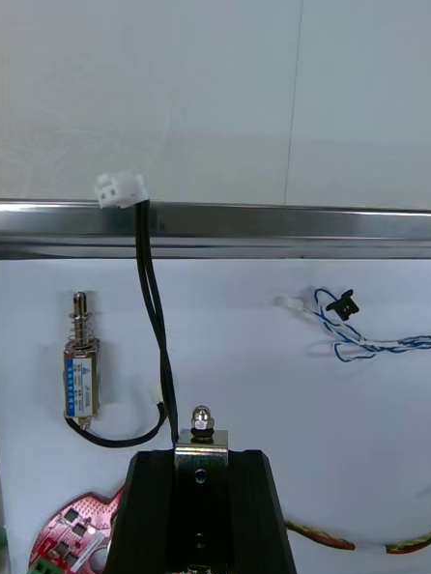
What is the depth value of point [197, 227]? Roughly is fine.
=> 14cm.
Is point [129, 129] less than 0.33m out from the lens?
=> Yes.
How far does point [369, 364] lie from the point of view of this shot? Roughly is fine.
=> 21cm.
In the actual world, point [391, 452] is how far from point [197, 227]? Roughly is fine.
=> 18cm.
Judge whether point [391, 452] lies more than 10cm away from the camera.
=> Yes.
